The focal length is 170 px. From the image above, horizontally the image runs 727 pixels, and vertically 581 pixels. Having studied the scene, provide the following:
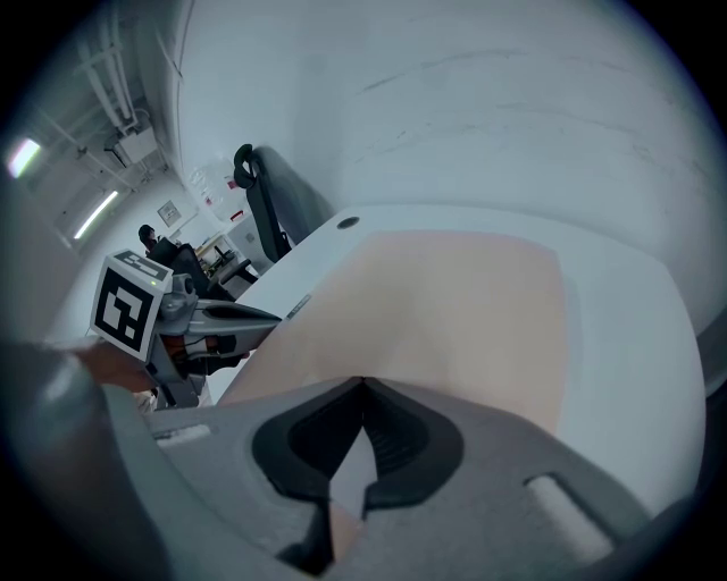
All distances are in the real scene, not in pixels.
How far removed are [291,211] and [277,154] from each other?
0.320m

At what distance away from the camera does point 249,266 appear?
114.6 centimetres

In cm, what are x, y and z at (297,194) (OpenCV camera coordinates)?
(-31.1, -44.3, 71.8)

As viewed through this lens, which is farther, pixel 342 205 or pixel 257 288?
pixel 342 205

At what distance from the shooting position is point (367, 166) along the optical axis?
433 millimetres

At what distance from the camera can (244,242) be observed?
105.5 cm

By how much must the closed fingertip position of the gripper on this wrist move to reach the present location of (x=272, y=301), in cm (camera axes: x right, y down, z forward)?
(-19.1, -2.4, 24.0)

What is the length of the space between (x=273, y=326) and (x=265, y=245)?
3.011ft

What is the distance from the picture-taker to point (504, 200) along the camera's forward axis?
0.928 ft

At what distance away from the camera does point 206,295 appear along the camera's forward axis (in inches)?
34.46

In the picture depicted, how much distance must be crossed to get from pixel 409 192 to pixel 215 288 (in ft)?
3.990

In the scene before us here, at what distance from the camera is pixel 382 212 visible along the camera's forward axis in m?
0.448

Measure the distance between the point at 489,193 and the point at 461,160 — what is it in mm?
93

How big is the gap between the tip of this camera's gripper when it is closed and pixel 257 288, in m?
0.405

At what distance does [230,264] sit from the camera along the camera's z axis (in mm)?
3204

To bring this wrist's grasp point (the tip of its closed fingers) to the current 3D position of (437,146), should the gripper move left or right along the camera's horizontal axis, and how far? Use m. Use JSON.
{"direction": "right", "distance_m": 0.172}

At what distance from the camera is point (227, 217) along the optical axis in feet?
3.146

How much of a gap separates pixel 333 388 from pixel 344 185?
1.987ft

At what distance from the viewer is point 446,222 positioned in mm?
323

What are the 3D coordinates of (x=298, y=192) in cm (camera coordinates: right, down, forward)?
(-30.0, -44.4, 70.2)

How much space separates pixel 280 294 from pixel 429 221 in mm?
364

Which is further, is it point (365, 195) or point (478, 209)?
point (365, 195)

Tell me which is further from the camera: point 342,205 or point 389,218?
point 342,205

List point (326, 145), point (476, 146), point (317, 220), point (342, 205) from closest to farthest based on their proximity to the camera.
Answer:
point (476, 146) < point (326, 145) < point (342, 205) < point (317, 220)

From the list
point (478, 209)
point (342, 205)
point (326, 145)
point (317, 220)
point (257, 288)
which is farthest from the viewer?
point (317, 220)

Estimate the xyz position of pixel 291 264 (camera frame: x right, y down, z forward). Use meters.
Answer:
(-0.185, -0.060, 0.420)
